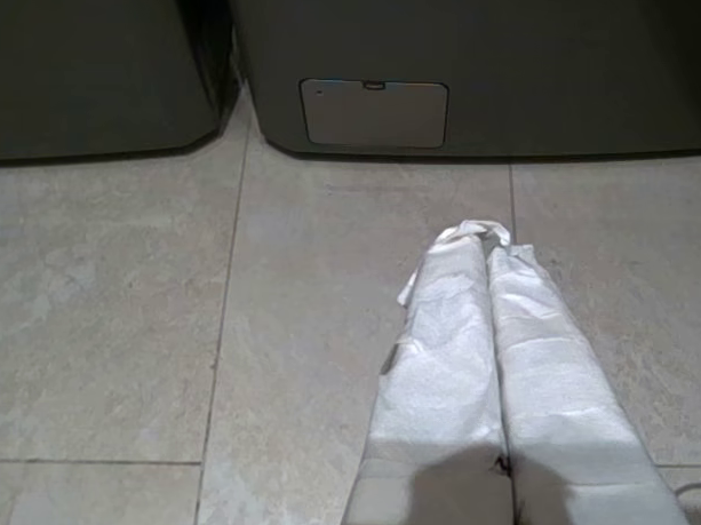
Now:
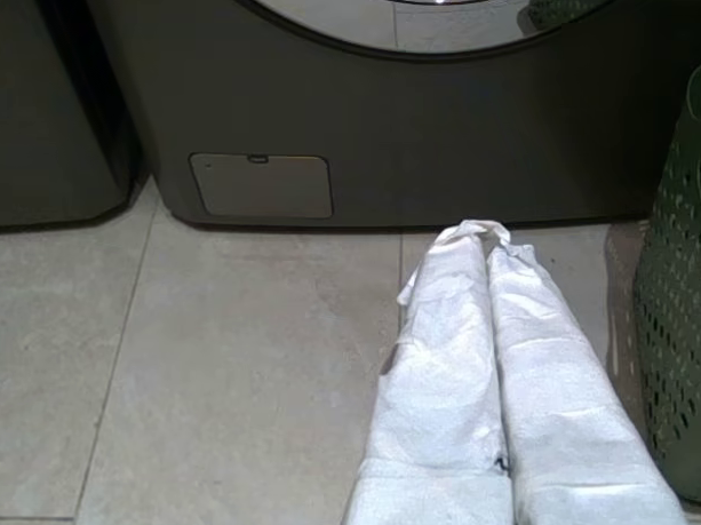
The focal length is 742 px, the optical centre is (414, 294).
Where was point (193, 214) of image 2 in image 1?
[295, 143]
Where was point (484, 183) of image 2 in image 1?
[598, 113]
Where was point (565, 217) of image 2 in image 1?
[682, 148]
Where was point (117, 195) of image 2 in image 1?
[210, 121]
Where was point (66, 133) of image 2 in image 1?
[169, 56]
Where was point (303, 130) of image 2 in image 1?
[429, 56]
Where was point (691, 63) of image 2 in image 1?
out of view
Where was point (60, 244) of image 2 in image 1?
[152, 173]
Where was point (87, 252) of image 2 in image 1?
[182, 182]
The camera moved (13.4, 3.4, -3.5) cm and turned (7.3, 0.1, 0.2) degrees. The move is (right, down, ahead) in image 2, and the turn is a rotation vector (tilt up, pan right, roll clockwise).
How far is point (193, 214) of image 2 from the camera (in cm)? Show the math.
Match in image 1: (295, 143)
Lens distortion: small
Without the rotation = (295, 143) rotated by (-7.3, -0.1, -0.2) degrees = (295, 240)
Disparity in x = 295 - 193 = 102 px
Pixels from centre = 295 - 414 = -119 px
Depth = (focal length · move right - pixels from centre · move ahead) / disparity = (742 · 13.4 - (-119) · (-3.5)) / 102 = (9942.8 - 416.5) / 102 = 9526.3 / 102 = 93.4 cm
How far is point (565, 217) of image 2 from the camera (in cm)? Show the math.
Match in image 1: (682, 148)
Lens distortion: small
Without the rotation = (682, 148) rotated by (-7.3, -0.1, -0.2) degrees = (676, 243)
Disparity in x = 676 - 565 = 111 px
Pixels from centre = 676 - 414 = 262 px
Depth = (focal length · move right - pixels from centre · move ahead) / disparity = (742 · 13.4 - 262 · (-3.5)) / 111 = (9942.8 - (-917)) / 111 = 10859.8 / 111 = 97.8 cm
